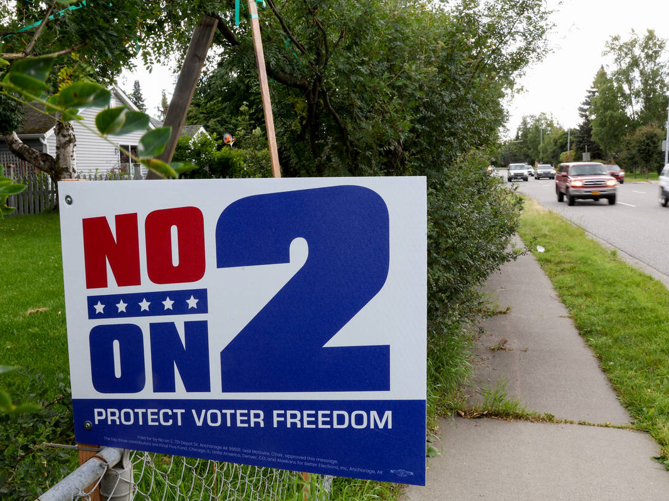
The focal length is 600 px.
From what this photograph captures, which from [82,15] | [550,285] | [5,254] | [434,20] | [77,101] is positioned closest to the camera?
[77,101]

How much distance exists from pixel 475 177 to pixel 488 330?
1714 millimetres

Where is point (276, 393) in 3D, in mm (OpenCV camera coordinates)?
(-159, 396, 1673)

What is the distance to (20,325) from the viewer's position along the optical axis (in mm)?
5709

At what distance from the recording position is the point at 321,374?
65.2 inches

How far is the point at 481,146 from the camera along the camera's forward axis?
249 inches

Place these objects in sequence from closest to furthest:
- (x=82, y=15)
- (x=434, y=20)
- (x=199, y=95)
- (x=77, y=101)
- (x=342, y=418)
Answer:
(x=77, y=101), (x=342, y=418), (x=82, y=15), (x=434, y=20), (x=199, y=95)

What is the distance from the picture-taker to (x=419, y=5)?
485 cm

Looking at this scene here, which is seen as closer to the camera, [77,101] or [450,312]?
[77,101]

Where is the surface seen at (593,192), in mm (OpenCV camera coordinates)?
(9198, -2059, 21332)

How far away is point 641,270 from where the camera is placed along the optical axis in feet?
29.0

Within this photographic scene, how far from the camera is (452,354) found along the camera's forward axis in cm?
450

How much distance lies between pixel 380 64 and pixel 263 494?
2755mm

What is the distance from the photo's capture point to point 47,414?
2.06 m

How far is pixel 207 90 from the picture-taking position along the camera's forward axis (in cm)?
544

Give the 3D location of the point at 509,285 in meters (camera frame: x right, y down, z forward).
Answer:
(2.37, 0.47, 8.14)

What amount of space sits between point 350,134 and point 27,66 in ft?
11.4

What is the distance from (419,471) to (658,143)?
189 ft

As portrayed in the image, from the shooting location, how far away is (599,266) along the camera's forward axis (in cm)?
885

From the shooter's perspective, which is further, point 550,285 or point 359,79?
point 550,285

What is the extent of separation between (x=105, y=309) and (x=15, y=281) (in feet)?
23.8

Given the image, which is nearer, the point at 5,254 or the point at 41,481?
the point at 41,481

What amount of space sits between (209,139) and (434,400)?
1478 centimetres
